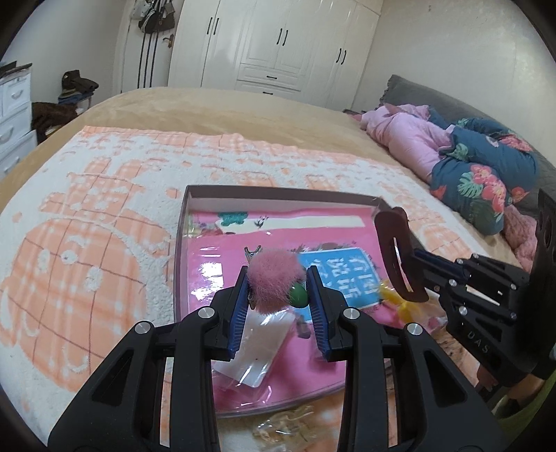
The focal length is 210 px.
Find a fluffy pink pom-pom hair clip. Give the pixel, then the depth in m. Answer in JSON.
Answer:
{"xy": [273, 283], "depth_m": 0.101}

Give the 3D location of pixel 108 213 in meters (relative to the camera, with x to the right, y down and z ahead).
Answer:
(-0.208, -0.010, 0.204)

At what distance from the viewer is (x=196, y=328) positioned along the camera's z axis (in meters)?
0.068

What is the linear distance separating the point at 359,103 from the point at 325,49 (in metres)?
0.871

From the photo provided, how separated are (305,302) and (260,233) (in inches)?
6.05

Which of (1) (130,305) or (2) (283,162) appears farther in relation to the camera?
(2) (283,162)

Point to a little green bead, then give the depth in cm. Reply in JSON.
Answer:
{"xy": [299, 295], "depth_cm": 10.3}

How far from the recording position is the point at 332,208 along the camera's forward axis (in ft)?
1.023

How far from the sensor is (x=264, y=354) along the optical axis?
0.129 m

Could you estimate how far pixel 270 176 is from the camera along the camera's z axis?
0.364 m

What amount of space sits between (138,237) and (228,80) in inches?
97.24

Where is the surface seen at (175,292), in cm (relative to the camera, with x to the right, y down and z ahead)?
(-7.1, 5.0, 13.2)

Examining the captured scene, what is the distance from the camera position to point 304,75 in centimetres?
217.3

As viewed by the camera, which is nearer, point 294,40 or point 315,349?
point 315,349

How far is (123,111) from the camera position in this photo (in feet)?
1.750

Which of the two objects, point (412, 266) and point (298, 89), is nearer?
point (412, 266)

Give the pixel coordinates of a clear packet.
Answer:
(259, 351)

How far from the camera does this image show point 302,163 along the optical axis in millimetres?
429

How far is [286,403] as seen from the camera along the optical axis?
0.094 meters

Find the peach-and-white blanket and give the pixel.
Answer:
(87, 250)

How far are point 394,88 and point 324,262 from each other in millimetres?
2230
